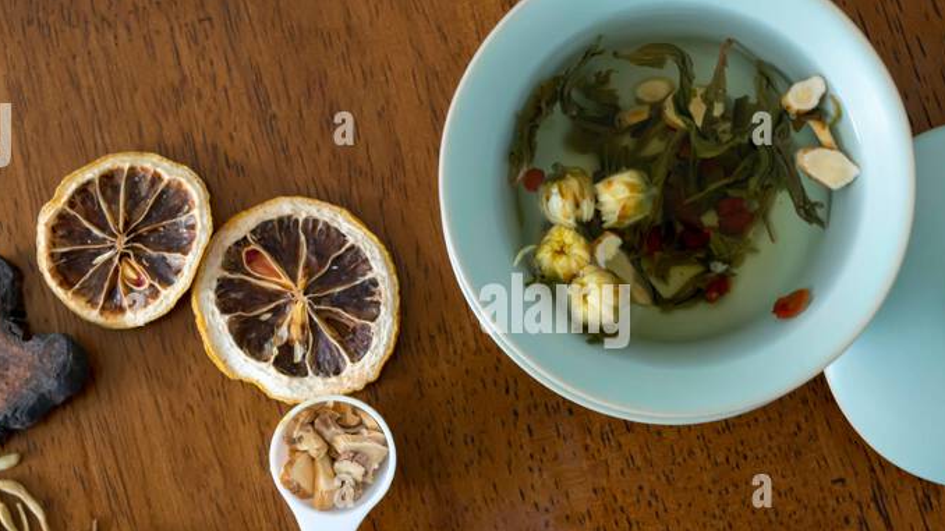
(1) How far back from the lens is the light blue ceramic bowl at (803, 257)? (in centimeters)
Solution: 33.4 cm.
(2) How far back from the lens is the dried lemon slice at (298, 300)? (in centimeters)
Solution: 36.1 cm.
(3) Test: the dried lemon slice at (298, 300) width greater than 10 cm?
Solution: No
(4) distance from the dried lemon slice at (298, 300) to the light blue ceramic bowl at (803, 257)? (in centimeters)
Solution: About 11.5 cm.
